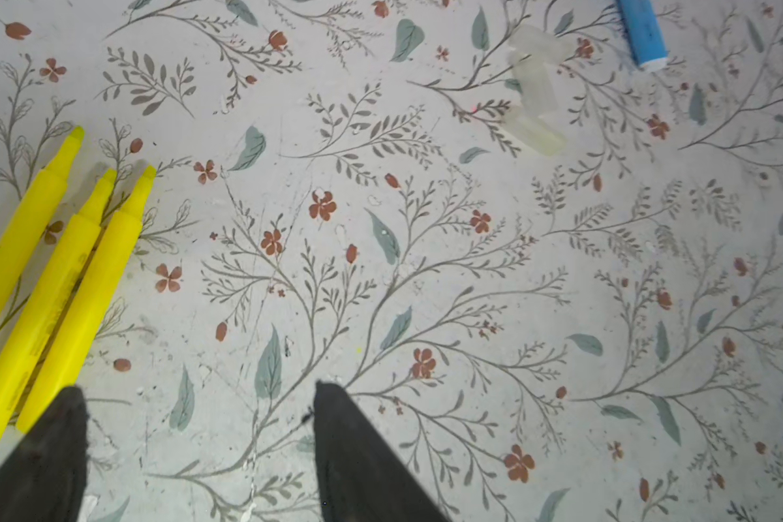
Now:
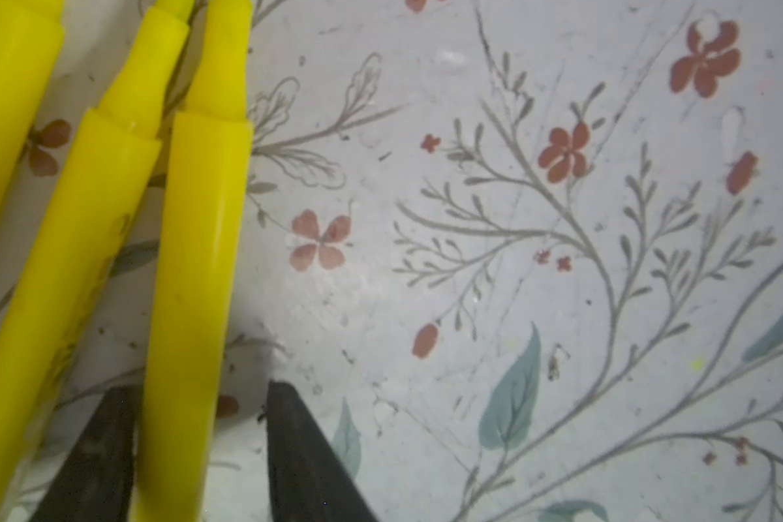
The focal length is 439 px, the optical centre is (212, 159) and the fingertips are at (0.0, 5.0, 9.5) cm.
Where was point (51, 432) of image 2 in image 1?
[34, 377]
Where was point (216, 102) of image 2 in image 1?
[132, 209]
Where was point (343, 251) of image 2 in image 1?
[179, 283]
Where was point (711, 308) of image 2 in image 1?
[357, 319]
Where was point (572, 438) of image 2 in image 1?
[304, 393]
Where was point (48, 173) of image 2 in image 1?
[52, 243]
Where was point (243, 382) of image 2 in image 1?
[133, 351]
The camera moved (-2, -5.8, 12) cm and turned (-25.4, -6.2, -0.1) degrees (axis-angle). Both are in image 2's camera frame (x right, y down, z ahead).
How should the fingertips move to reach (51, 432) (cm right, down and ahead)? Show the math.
Same point in image 1: (34, 377)
Lens distortion: small
With the camera's turn undone = (34, 377) rotated by (25.4, 6.2, 0.1) degrees = (103, 163)
Shift in y = 163 - 432 = -269 px
Pixels from centre = 163 - 159 = 4 px
Depth = (focal length * move down - pixels from centre * move ahead) / shift = (439 * (-5.8) - 4 * 12) / (-269) = (-2546.2 - 48) / (-269) = -2594.2 / (-269) = 9.6 cm
Right of the camera ~ -3.5 cm
Down from the camera ~ 5.6 cm
Offset = (right, down, depth) - fingertips = (-3.5, 5.6, 9.6) - (0.0, 5.0, 9.5) = (-3.5, 0.6, 0.1) cm
Would closing now pinch that exact spot? maybe
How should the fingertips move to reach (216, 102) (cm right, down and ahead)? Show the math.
Same point in image 1: (132, 209)
Lens distortion: small, but non-square pixels can throw off triangulation
Depth by eye ~ 7.5 cm
Right of the camera = (x - centre x) * depth / focal length = (216 - 212) * 7.5 / 439 = 0.1 cm
Down from the camera = (y - centre y) * depth / focal length = (102 - 159) * 7.5 / 439 = -1.0 cm
Offset = (right, down, depth) - fingertips = (0.1, -1.0, 7.5) - (0.0, 5.0, 9.5) = (0.1, -6.0, -2.0) cm
Would closing now pinch that exact spot? no
